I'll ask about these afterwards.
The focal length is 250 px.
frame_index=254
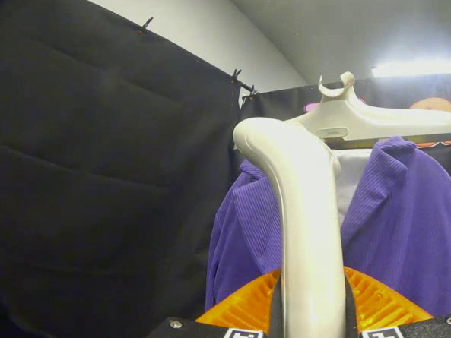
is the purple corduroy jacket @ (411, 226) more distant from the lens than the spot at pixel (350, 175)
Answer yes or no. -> No.
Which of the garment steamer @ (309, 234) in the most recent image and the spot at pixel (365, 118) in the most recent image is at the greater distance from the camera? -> The spot at pixel (365, 118) in the most recent image.
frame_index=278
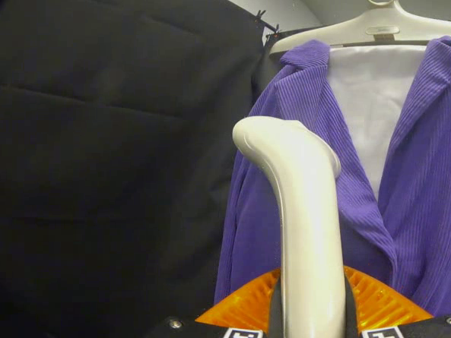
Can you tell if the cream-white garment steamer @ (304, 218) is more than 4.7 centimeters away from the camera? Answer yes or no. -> Yes.
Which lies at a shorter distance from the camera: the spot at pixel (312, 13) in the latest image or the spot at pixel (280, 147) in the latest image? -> The spot at pixel (280, 147) in the latest image.
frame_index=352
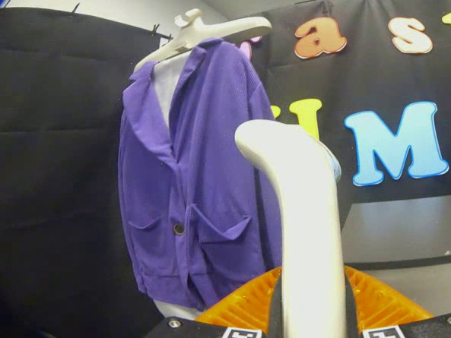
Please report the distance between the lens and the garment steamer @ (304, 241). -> 11.0 centimeters.
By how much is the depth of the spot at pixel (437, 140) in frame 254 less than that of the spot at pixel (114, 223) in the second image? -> 47.1 centimeters.
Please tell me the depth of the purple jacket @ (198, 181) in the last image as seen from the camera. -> 41.4 centimeters.
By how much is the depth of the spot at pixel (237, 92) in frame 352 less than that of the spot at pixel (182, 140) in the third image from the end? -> 59.0 centimeters.
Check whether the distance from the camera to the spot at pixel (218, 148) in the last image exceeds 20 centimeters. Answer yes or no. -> Yes.
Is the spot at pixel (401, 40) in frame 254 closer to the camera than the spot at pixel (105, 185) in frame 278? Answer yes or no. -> No.
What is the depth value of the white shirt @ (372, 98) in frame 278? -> 23.2 centimeters.
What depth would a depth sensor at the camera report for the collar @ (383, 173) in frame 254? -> 23.4 centimeters.
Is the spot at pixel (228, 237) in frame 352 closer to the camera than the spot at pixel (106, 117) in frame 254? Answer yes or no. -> Yes.
